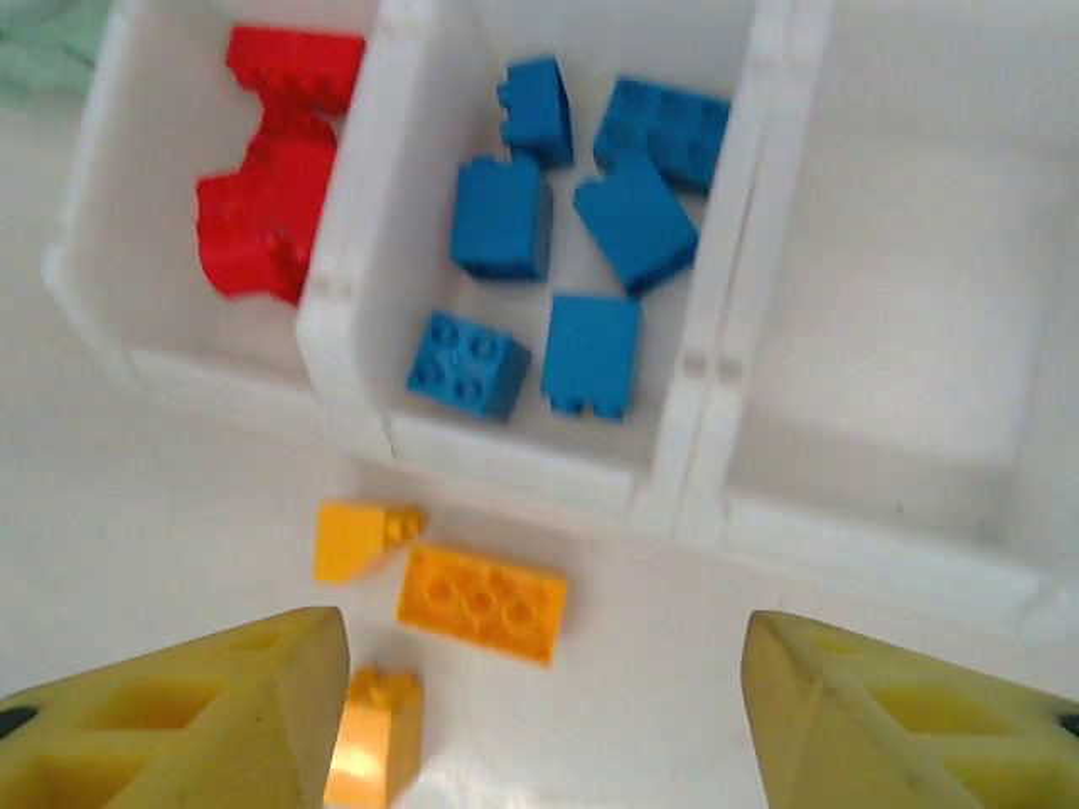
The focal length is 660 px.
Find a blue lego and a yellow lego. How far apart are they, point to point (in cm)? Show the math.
Blue lego: pixel (469, 366), depth ≈ 24.0 cm
Yellow lego: pixel (466, 597), depth ≈ 25.4 cm
Difference in the image plane ≈ 8.8 cm
Depth difference = 25.4 - 24.0 = 1.4 cm
Distance = sqrt(difference in the image plane^2 + depth difference^2) = sqrt(8.8^2 + 1.4^2) = 8.9 cm
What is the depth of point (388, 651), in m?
0.280
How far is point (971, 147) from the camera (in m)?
0.242
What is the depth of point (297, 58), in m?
0.277
